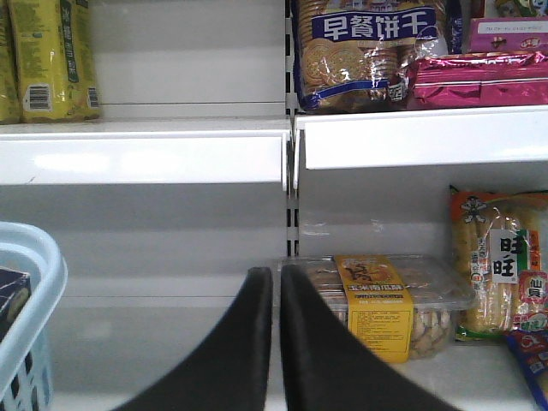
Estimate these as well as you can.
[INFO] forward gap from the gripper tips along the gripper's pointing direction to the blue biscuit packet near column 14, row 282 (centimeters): 11.1
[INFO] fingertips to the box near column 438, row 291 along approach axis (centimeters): 31.8
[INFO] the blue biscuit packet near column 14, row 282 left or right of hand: left
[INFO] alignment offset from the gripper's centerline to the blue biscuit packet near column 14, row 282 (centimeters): left by 14.7; down by 6.6
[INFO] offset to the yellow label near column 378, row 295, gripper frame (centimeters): right by 12.2; down by 21.2; forward by 30.3
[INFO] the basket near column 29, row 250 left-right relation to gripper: left
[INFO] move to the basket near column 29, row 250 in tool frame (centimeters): left by 16.0; down by 6.9; forward by 15.3
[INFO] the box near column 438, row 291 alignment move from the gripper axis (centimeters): right by 19.6; down by 21.7
